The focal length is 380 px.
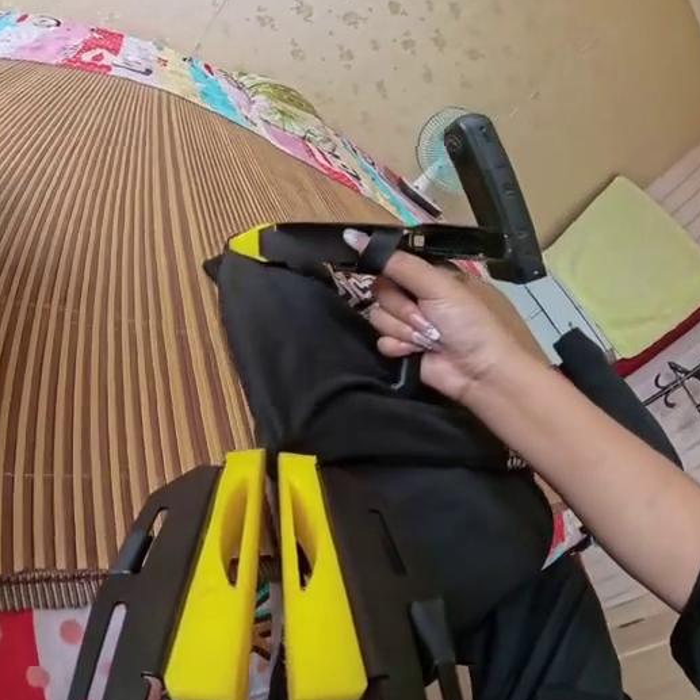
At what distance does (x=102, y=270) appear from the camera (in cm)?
27.9

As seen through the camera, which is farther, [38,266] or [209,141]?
[209,141]

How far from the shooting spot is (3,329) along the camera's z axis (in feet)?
0.60

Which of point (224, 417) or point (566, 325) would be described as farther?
point (566, 325)

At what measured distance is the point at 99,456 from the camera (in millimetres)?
177

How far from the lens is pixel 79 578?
0.12 m

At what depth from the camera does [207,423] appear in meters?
0.25

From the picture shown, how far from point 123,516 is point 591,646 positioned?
0.77 metres

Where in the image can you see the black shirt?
(352, 396)

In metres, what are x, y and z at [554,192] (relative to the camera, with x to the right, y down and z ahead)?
(1.600, -1.296, 2.787)

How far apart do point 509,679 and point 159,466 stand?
27.26 inches

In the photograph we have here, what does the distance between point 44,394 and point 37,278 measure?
11.2cm

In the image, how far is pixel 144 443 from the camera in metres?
0.20

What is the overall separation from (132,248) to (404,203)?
1.67 meters

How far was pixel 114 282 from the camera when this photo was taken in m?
0.28

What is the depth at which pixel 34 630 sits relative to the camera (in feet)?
0.32

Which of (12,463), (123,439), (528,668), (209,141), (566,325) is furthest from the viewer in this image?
(566,325)

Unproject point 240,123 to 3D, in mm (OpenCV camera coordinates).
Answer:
(-271, -659, 998)
